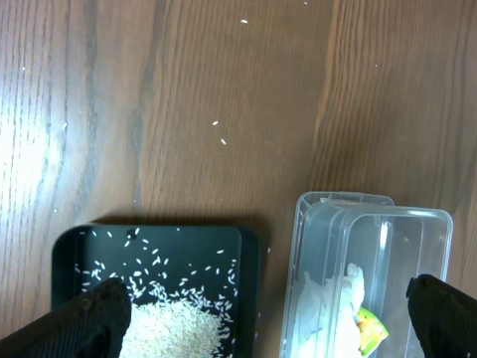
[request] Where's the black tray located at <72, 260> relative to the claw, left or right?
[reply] left
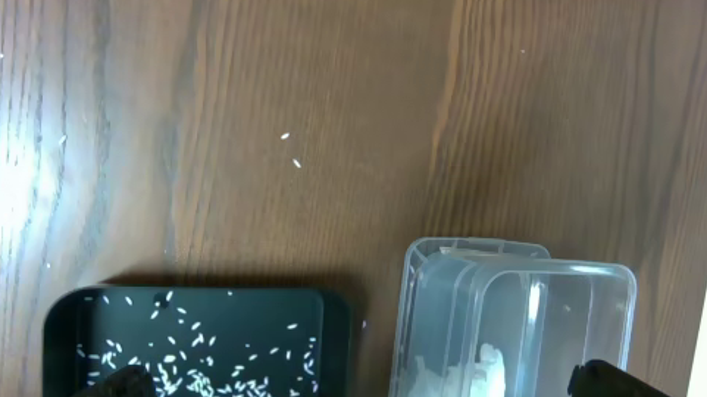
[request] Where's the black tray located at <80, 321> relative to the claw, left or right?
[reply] left
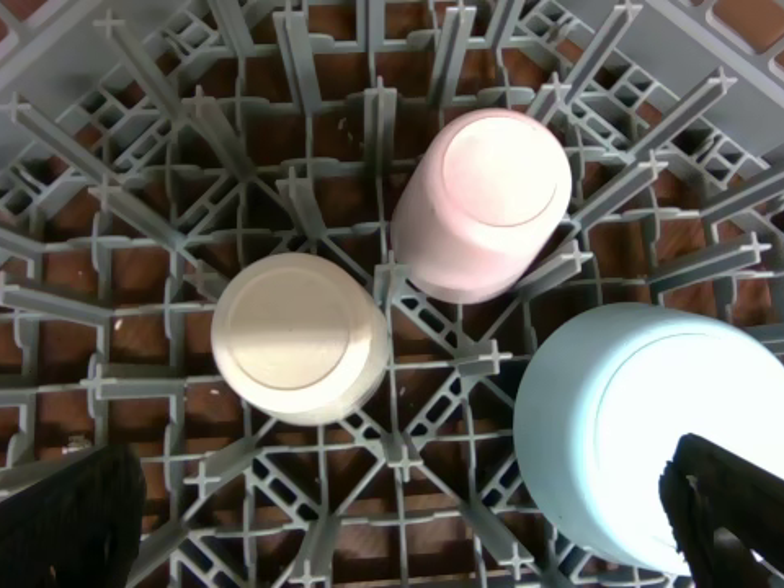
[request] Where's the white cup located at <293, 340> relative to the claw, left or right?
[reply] left
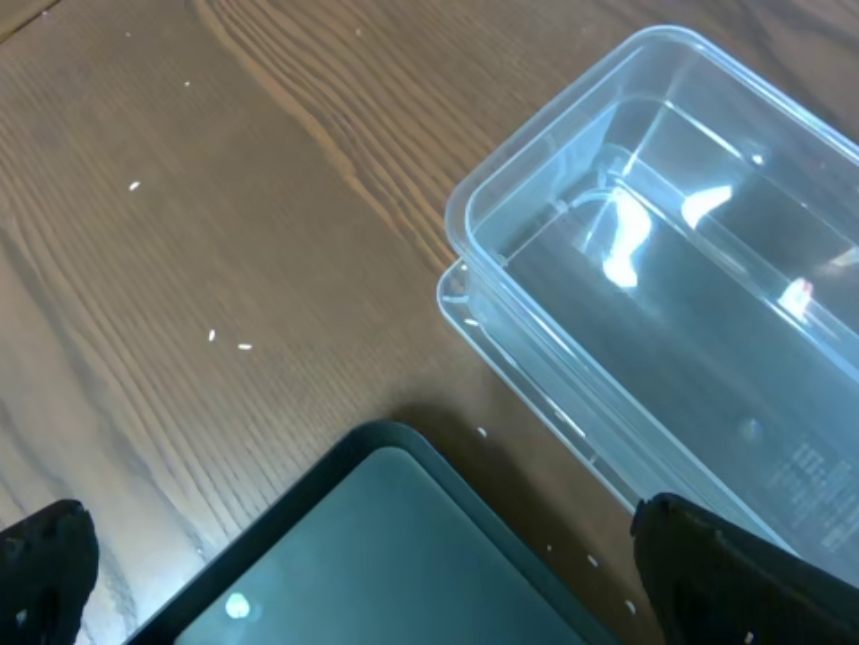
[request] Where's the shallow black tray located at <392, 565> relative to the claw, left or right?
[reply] right
